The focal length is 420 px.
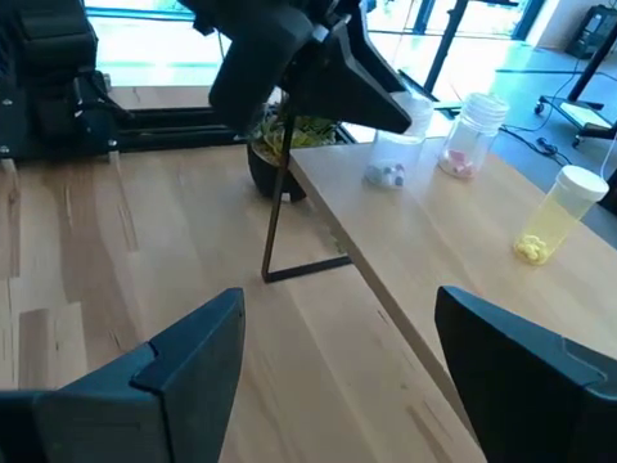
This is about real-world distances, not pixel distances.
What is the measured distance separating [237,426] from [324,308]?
0.438 feet

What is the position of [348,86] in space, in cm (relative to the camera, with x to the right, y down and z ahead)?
(2.5, -8.7, 25.1)

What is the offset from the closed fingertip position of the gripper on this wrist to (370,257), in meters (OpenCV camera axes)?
(0.026, -0.003, 0.134)

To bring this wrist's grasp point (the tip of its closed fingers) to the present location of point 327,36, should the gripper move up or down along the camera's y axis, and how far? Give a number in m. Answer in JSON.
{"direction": "up", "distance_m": 0.122}

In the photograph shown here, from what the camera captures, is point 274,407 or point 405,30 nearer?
point 274,407

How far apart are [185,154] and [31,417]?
521mm

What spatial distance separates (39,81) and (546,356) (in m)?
0.509

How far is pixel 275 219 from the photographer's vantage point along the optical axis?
0.360m

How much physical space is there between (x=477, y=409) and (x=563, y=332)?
0.579ft

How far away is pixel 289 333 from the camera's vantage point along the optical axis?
362 millimetres

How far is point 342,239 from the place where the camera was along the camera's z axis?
0.260 metres

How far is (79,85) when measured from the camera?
18.91 inches

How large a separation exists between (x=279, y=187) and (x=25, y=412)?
0.313 metres

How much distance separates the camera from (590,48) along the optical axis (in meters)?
4.174

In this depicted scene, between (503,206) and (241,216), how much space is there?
0.267m

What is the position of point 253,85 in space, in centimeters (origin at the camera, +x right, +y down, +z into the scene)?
(-2.7, -7.2, 20.7)

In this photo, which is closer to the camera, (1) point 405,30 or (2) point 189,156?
(2) point 189,156

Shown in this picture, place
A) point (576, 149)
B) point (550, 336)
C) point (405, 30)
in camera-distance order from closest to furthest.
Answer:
point (550, 336), point (576, 149), point (405, 30)

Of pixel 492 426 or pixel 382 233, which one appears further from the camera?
pixel 382 233

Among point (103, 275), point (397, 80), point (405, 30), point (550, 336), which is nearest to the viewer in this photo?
point (550, 336)

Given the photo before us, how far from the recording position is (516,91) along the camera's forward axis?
11.012ft

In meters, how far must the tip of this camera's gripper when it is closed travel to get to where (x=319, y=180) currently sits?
0.190

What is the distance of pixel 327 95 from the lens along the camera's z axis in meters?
0.253

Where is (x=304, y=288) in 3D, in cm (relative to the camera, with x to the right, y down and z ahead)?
(-0.4, 5.5, 40.3)

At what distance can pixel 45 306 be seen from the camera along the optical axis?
1.102 feet

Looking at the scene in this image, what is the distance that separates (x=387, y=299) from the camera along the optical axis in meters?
0.228

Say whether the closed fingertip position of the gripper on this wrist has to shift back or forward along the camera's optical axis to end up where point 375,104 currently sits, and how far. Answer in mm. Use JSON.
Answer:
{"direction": "forward", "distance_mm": 151}
